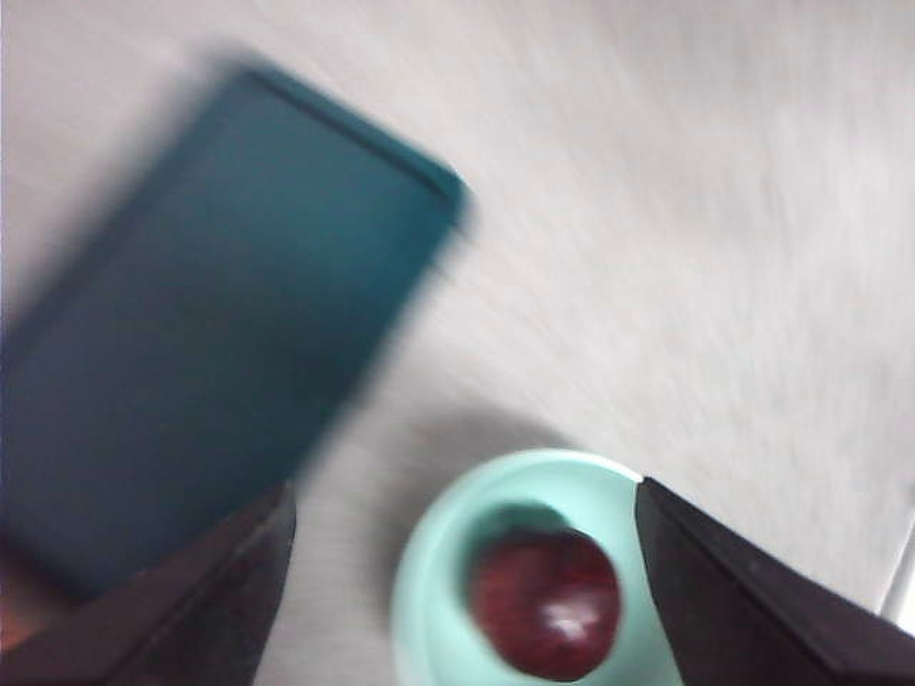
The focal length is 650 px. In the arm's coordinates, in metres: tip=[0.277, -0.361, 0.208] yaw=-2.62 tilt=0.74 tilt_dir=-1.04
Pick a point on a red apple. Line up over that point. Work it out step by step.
Red apple: pixel (545, 589)
Spot straight below the gripper: (473, 557)
Error right in the image ≈ 0.027 m
Error up in the image ≈ -0.013 m
Image right, in the arm's axes = (cos(yaw), sin(yaw)) = (cos(-2.62), sin(-2.62)) = (-0.867, -0.498)
Image up, in the arm's axes = (-sin(yaw), cos(yaw)) = (0.498, -0.867)
Move = error right × image right + error up × image up = 0.027 × (-0.867, -0.498) + (-0.013) × (0.498, -0.867) = (-0.030, -0.002) m
Target = tip + move = (0.277, -0.361) + (-0.030, -0.002) = (0.247, -0.363) m
Distance to move = √((-0.030)² + (-0.002)²) = 0.030 m
Already lined up (within 0.02 m)? 0.030 ≥ 0.02, so no
